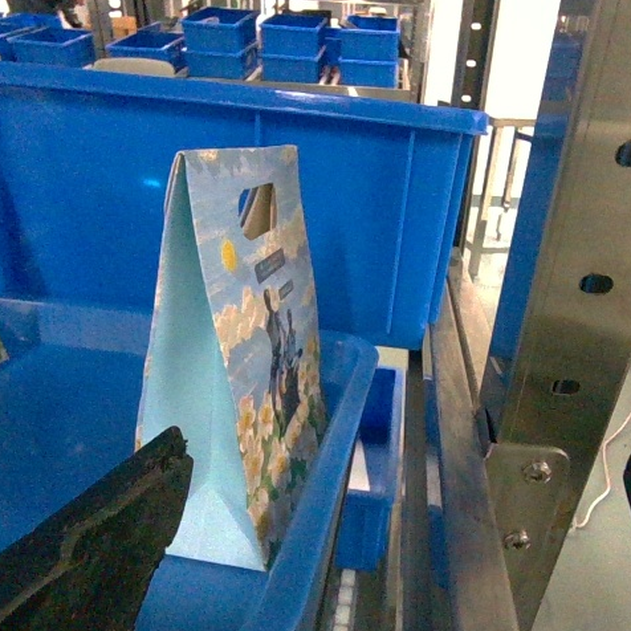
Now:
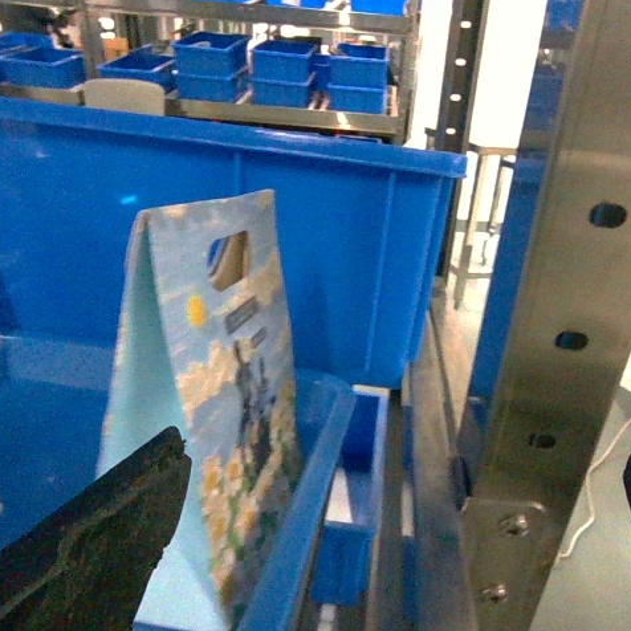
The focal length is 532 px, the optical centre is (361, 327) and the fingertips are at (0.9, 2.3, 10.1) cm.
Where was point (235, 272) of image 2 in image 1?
[262, 223]
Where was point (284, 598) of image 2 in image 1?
[314, 543]
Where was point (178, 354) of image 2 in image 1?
[213, 295]
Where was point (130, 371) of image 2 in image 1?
[169, 311]
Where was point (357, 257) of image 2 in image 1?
[377, 218]
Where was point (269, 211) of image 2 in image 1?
[293, 166]
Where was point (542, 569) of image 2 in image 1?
[565, 516]
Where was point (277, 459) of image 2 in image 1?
[305, 411]
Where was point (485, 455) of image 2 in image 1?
[509, 402]
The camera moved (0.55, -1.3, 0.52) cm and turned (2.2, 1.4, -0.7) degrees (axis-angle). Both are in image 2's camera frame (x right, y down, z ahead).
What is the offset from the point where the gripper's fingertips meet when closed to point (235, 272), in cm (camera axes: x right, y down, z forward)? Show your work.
Same point in image 1: (262, 223)
Lens distortion: small
With the camera's turn undone = (262, 223) rotated by (-2.2, -1.4, 0.7) degrees = (250, 242)
Parallax in y = 242 - 272 = -30 px
Pixels from centre = 242 - 327 = -85 px
Depth = (focal length * move down - pixels from centre * move ahead) / parallax = (532 * (-1.3) - (-85) * 0.52) / (-30) = (-691.6 - (-44.2)) / (-30) = -647.4 / (-30) = 21.6 cm
Right of the camera = (x - centre x) * depth / focal length = (235 - 361) * 21.6 / 532 = -5.1 cm
Down from the camera = (y - centre y) * depth / focal length = (272 - 327) * 21.6 / 532 = -2.2 cm
From the fingertips = (right, down, depth) - fingertips = (-5.1, -2.2, 21.6) - (0.9, 2.3, 10.1) = (-6.0, -4.5, 11.5) cm
Between the fingers? no
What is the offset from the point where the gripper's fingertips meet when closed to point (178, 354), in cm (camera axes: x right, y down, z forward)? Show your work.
Same point in image 1: (213, 295)
Lens distortion: small
With the camera's turn undone = (213, 295) rotated by (-2.2, -1.4, 0.7) degrees = (199, 313)
Parallax in y = 313 - 354 = -41 px
Pixels from centre = 313 - 327 = -14 px
Depth = (focal length * move down - pixels from centre * move ahead) / parallax = (532 * (-1.3) - (-14) * 0.52) / (-41) = (-691.6 - (-7.28)) / (-41) = -684.32 / (-41) = 16.7 cm
Right of the camera = (x - centre x) * depth / focal length = (178 - 361) * 16.7 / 532 = -5.7 cm
Down from the camera = (y - centre y) * depth / focal length = (354 - 327) * 16.7 / 532 = 0.8 cm
From the fingertips = (right, down, depth) - fingertips = (-5.7, 0.8, 16.7) - (0.9, 2.3, 10.1) = (-6.6, -1.5, 6.6) cm
Between the fingers? no
